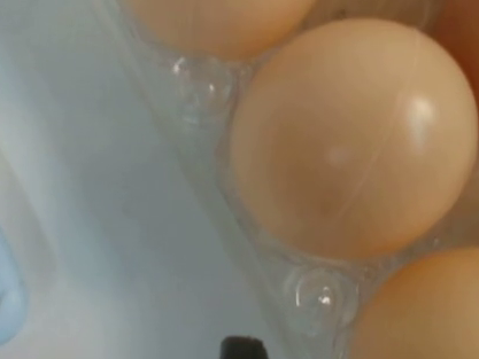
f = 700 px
Measured side to side, is the egg seen at (x=354, y=138) larger than 0.8 in? Reply YES or NO.
Answer: YES
